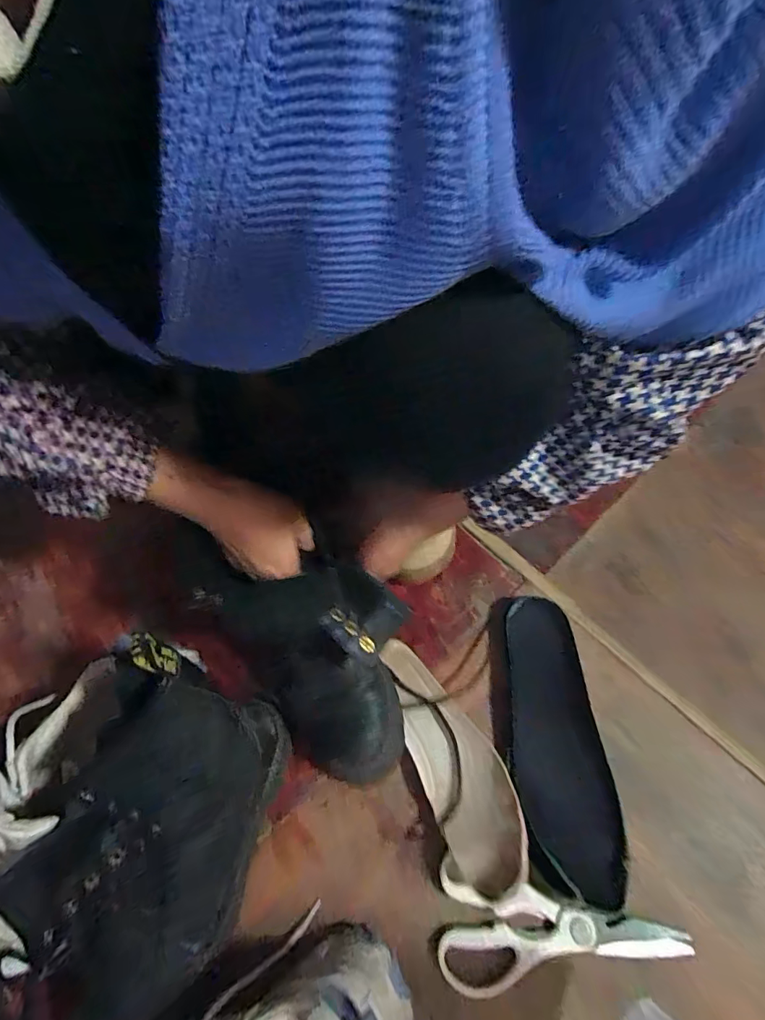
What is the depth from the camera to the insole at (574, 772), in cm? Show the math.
Edge pixels: (517, 597), (603, 910)
Actual span across the line of sight ~ 30.4 cm
Apparent span = sqrt((603 - 517)**2 + (910 - 597)**2) = 325 px
Focal length ~ 460 px
Distance = focal length * actual span / apparent span = 460 * 30.4 / 325 = 43.0 cm
